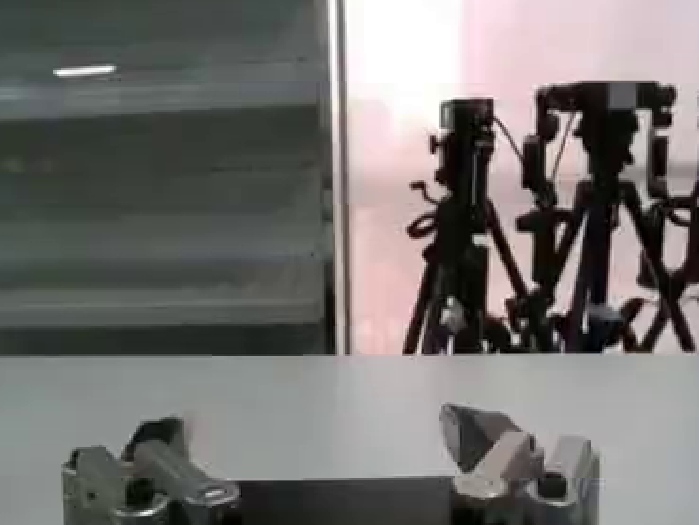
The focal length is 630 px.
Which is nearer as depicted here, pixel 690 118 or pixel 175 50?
pixel 175 50

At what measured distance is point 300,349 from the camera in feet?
4.630

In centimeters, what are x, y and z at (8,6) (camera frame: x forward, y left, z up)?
(137.0, 76.2, 56.9)

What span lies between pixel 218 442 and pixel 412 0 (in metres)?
1.295

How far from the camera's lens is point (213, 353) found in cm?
141.6

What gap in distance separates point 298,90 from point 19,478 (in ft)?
2.508

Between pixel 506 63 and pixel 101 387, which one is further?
pixel 506 63

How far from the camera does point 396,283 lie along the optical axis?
152.6 centimetres

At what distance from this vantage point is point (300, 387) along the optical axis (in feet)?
1.770

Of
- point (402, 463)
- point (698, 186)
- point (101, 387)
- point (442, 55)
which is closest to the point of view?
point (402, 463)

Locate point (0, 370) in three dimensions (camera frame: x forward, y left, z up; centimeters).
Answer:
(59.2, 34.5, -10.6)

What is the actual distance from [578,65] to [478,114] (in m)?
0.662

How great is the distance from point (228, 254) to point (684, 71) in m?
1.163

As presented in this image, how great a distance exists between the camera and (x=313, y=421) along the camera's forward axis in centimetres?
47.0

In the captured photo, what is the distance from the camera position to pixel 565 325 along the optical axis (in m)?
1.189

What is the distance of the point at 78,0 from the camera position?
1366 millimetres

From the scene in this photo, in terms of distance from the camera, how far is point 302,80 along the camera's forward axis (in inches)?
39.91

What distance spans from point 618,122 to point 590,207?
156 millimetres

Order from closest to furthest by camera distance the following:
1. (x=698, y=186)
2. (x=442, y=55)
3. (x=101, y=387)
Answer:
(x=101, y=387) < (x=698, y=186) < (x=442, y=55)

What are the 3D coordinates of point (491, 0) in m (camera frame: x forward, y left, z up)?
(1.508, -0.327, 0.605)

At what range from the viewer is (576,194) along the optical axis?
3.993 feet

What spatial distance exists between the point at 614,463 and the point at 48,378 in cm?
48.5

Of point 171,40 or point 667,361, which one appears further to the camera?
point 171,40
